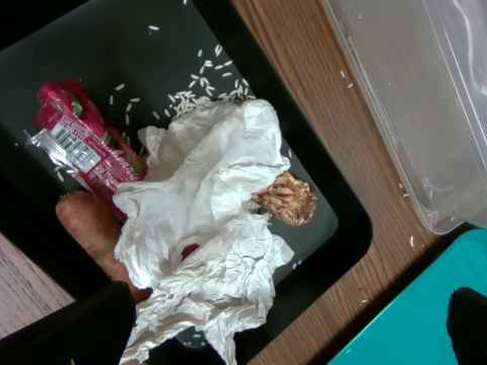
Query: Does reaching the carrot near column 84, row 214 mean moving the hand left or right?
1) left 2) right
Result: 1)
Query: How far do the arm's fingertips sit from the red wrapper?
1) 25.0 centimeters 2) 14.8 centimeters
Result: 2)
Query: How far away from the viewer does the carrot near column 84, row 214 sit?
1) 20.2 centimeters 2) 29.3 centimeters 3) 42.3 centimeters 4) 61.2 centimeters
Result: 1)
